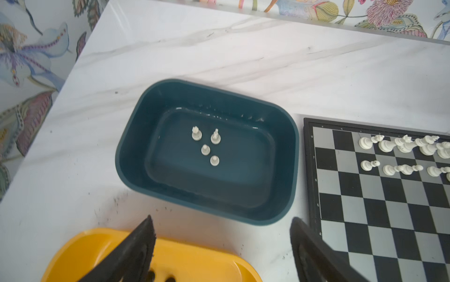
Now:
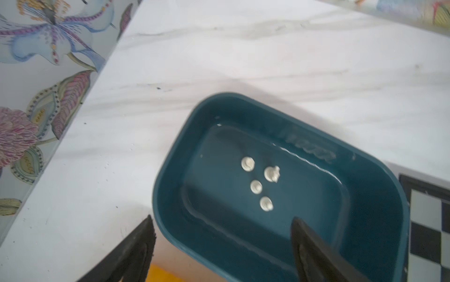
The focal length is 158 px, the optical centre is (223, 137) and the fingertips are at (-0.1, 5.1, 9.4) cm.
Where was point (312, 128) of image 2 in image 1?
[235, 94]
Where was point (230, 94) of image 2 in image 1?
[171, 80]
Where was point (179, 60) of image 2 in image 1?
[131, 69]
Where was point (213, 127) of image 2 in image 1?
[164, 113]
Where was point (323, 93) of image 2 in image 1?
[248, 75]
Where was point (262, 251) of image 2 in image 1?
[216, 195]
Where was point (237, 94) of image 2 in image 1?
[177, 79]
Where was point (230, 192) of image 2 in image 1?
[186, 158]
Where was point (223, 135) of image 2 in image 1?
[173, 118]
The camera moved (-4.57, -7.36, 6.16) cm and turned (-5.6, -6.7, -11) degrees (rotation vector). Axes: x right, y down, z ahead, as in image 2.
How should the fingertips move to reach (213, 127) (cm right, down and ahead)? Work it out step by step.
Match in image 1: (164, 113)
Lens distortion: small, but non-square pixels can throw off triangulation
Depth by eye ≈ 23.9 cm
Right of the camera ≈ -1.4 cm
Down from the camera ≈ -1.4 cm
From the fingertips = (right, down, depth) - fingertips = (-1.4, -1.4, 23.9) - (-0.1, 5.1, 9.4) = (-1.3, -6.5, 14.5) cm
Would closing now pinch that exact spot? no
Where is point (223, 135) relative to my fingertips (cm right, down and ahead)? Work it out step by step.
Match in image 1: (173, 118)
Lens distortion: small
Without the rotation = (173, 118) rotated by (5.6, 6.7, 11) degrees = (198, 96)
Shift in y = 96 - 135 = -39 px
Pixels from centre = 96 - 137 = -41 px
Depth = (focal length * move down - pixels from centre * move ahead) / shift = (158 * (-7.36) - (-41) * 6.16) / (-39) = (-1162.88 - (-252.56)) / (-39) = -910.32 / (-39) = 23.3 cm
Right of the camera = (x - centre x) * depth / focal length = (223 - 223) * 23.3 / 158 = 0.0 cm
Down from the camera = (y - centre y) * depth / focal length = (135 - 137) * 23.3 / 158 = -0.3 cm
From the fingertips = (right, down, depth) - fingertips = (0.0, -0.3, 23.3) - (-0.1, 5.1, 9.4) = (0.1, -5.4, 13.9) cm
Would closing now pinch that exact spot? no
